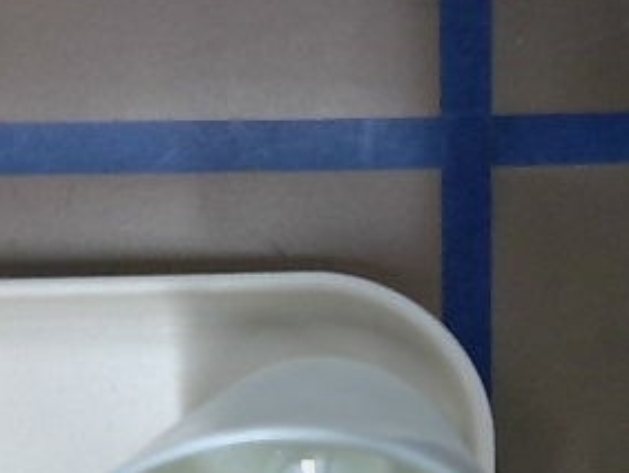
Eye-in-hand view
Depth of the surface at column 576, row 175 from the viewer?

The surface at column 576, row 175 is at a depth of 200 millimetres.

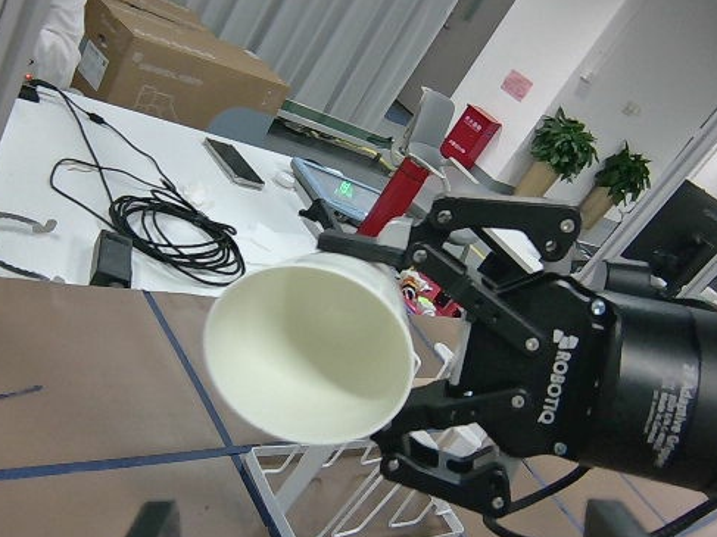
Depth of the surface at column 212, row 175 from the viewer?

The surface at column 212, row 175 is at a depth of 1359 millimetres.

